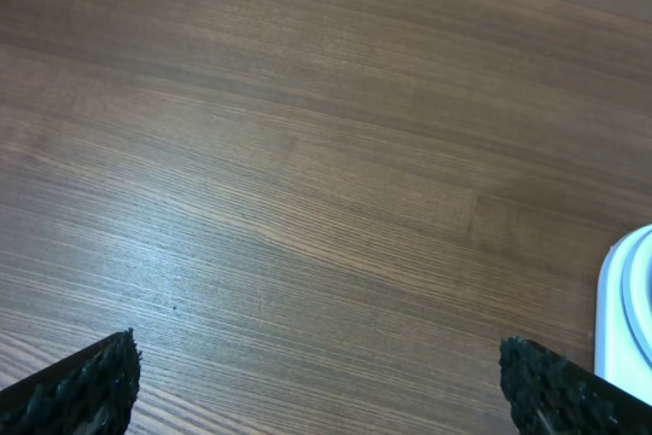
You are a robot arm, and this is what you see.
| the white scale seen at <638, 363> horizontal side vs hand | right |
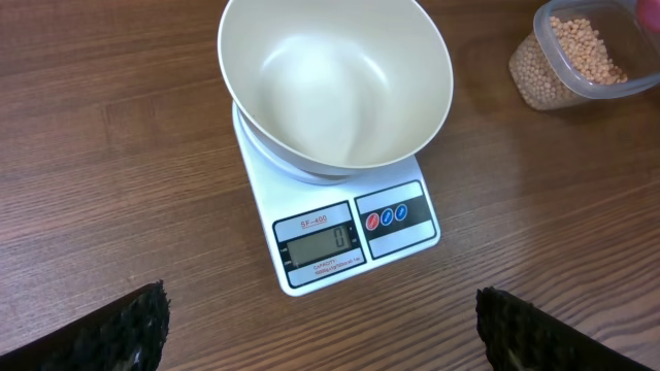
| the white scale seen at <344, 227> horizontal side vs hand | right |
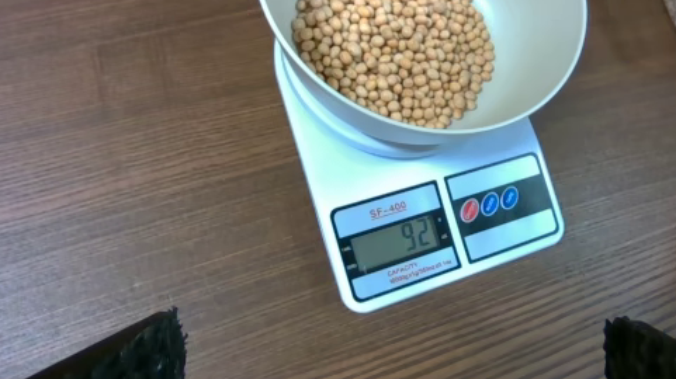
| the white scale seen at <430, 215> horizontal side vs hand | right |
